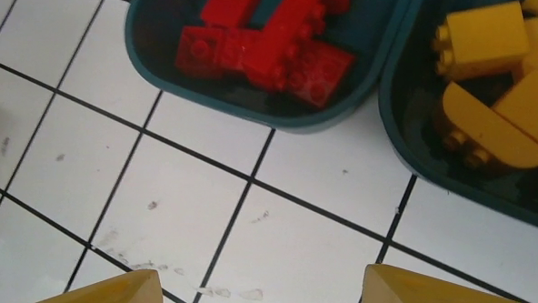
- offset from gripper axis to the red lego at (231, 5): left by 2 centimeters / up by 5 centimeters
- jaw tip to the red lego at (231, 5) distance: 23 centimeters
